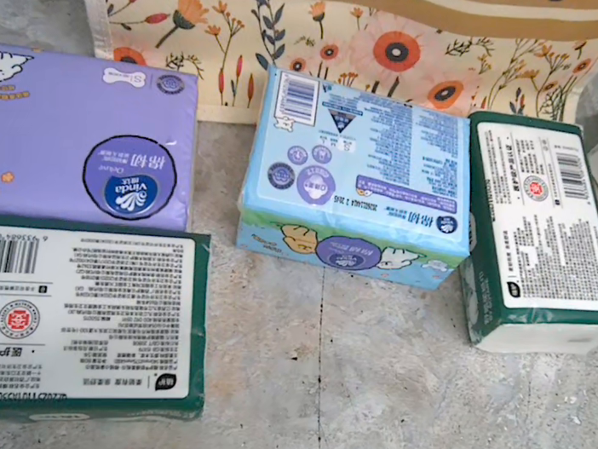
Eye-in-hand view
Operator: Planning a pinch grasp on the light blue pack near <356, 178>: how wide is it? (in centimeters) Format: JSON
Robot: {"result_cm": 12.9}
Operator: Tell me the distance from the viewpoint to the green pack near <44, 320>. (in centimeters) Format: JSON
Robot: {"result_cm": 26.3}
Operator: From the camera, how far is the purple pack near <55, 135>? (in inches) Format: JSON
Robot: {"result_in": 11.7}
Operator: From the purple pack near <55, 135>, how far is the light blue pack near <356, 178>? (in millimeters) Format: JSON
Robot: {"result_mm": 161}
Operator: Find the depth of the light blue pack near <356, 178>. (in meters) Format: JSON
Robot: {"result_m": 0.331}
